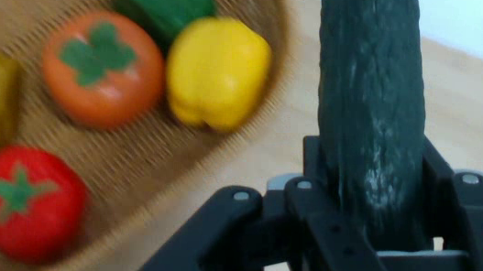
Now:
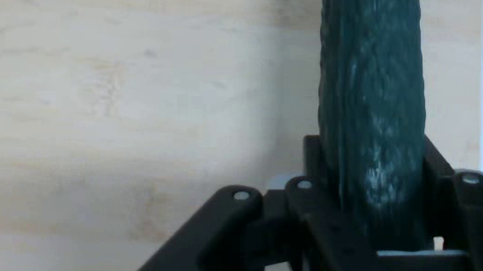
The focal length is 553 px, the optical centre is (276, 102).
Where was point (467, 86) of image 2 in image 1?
out of view
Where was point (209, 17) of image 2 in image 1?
hidden
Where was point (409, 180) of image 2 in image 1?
moved
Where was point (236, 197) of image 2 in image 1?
on the gripper
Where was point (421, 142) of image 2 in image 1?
on the gripper
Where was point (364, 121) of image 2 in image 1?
moved
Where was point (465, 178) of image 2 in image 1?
on the gripper
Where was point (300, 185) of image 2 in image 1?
on the gripper
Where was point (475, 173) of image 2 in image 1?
on the gripper
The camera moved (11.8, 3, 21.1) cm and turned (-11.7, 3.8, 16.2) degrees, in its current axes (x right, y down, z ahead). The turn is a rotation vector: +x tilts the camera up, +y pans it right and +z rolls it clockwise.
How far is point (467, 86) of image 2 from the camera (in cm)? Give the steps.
In image 1: out of view, so can't triangulate
Depth by eye ≈ 24.8 cm
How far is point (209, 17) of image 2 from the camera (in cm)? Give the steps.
In image 1: hidden, so can't triangulate
Depth by eye ≈ 24.8 cm
